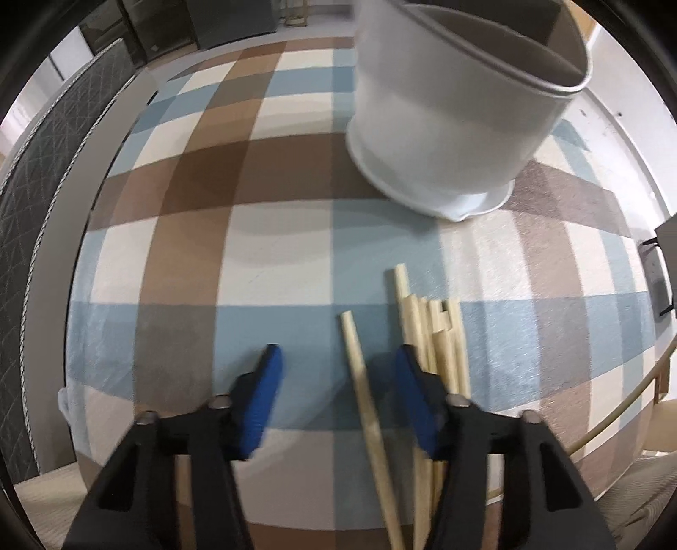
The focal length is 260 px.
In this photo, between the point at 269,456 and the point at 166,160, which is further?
the point at 166,160

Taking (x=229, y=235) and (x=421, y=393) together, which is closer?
(x=421, y=393)

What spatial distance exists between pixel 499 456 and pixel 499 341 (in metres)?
0.071

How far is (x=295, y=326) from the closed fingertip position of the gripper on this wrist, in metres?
0.026

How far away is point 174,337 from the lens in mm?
128

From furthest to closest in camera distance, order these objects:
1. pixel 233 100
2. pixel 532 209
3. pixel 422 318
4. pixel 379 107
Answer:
pixel 233 100
pixel 532 209
pixel 422 318
pixel 379 107

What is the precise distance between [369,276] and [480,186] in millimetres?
79

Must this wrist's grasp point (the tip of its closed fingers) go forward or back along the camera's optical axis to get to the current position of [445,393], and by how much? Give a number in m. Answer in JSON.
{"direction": "back", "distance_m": 0.047}

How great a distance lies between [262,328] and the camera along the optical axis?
13.0 cm

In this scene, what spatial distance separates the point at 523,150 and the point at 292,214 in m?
0.132

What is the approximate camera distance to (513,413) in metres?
0.114

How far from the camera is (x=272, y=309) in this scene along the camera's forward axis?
0.133 metres

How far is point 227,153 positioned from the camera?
6.55 inches

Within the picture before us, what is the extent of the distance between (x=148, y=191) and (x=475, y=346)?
0.840ft

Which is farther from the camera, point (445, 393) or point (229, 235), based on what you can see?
point (229, 235)

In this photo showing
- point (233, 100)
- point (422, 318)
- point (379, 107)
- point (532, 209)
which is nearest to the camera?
point (379, 107)

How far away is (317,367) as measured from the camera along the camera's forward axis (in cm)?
12.5

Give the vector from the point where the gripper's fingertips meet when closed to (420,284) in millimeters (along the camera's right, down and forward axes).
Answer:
(45, -37, 6)

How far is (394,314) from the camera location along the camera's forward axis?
13.2 centimetres

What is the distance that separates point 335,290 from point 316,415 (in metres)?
0.065

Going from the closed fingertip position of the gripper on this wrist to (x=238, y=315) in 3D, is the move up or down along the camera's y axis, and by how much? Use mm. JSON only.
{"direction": "up", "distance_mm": 20}

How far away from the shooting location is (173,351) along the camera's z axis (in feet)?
0.414

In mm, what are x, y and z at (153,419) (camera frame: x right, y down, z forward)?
(-63, 44, 64)

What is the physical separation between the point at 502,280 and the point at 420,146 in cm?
9.4

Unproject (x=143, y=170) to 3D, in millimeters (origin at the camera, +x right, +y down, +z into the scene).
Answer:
(-174, -106, 168)

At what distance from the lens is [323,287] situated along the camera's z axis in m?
0.136

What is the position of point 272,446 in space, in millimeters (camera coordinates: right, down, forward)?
(-33, 80, 113)
